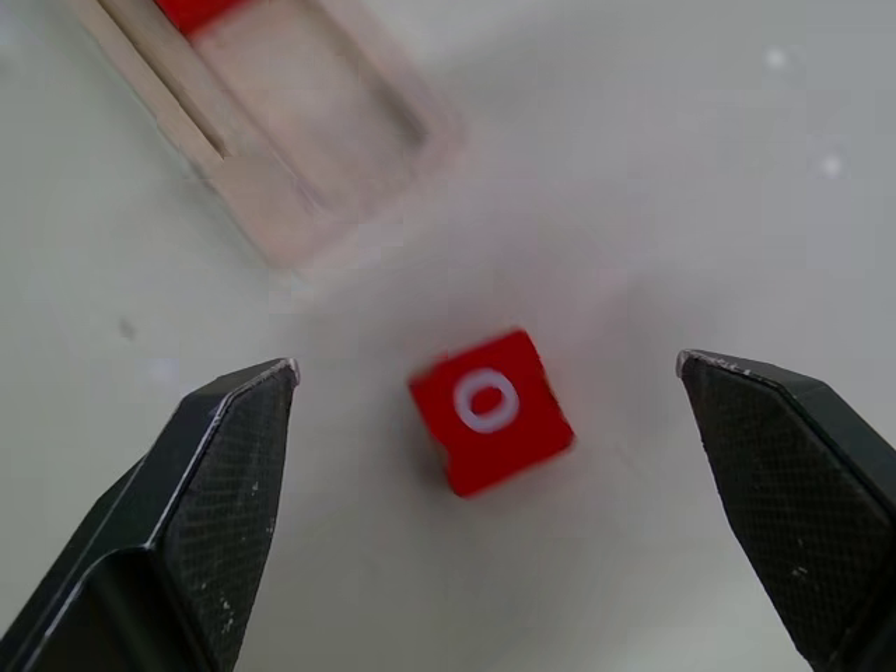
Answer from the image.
[request] will need to grip the red block at pixel (490, 409), how wide is it
(in centimetres)
[reply] Just about 2.7 centimeters.
[request] Report the depth value at the red block at pixel (490, 409). (in centimetres)
[reply] Its depth is about 11.7 centimeters.
[request] what is distance of the wooden tray to the camera
(in centimetres)
[reply] 13.5 centimeters from the camera.
